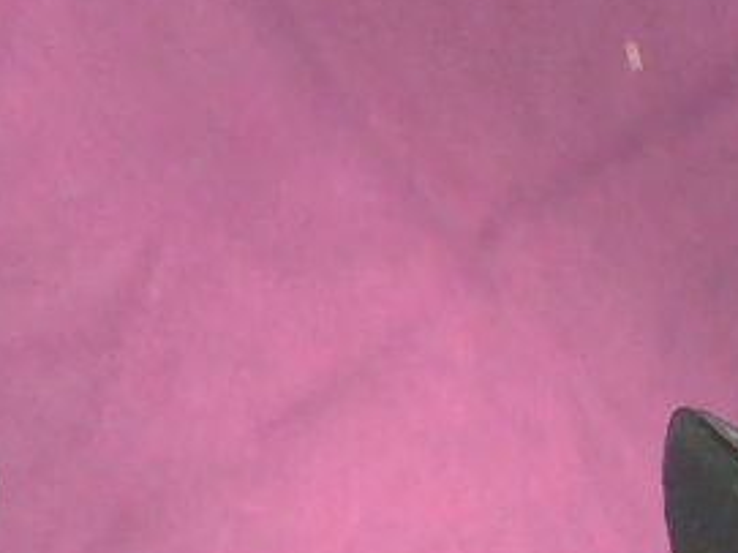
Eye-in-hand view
Prompt: Distance, the point at x=556, y=241 to the point at x=390, y=140?
A) 0.06 m
B) 0.04 m
Response: B) 0.04 m

Prompt: camera to the point at x=624, y=439 distance pls
A) 0.38 m
B) 0.18 m
C) 0.54 m
D) 0.26 m
Response: D) 0.26 m

Prompt: For this image, determine the depth of the point at x=556, y=241.
A) 0.25 m
B) 0.04 m
C) 0.08 m
D) 0.14 m
Response: A) 0.25 m

